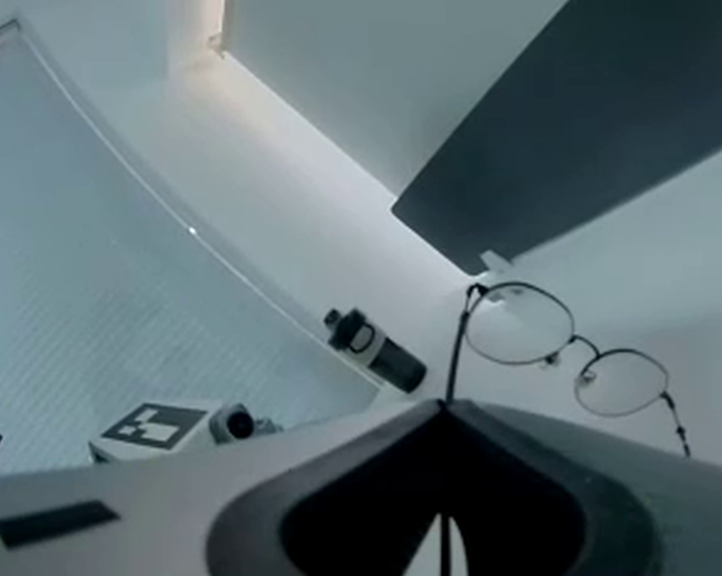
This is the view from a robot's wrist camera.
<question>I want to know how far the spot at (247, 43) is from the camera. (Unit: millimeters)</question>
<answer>It's about 894 millimeters away.</answer>
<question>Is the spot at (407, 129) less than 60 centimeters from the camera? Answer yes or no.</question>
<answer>no</answer>
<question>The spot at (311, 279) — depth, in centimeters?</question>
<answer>Around 95.0 centimeters.</answer>
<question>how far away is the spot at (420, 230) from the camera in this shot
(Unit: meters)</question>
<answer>0.767 meters.</answer>
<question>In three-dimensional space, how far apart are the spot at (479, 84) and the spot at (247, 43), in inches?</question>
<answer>Just about 26.8 inches.</answer>
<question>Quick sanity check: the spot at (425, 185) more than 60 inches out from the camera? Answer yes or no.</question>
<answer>no</answer>
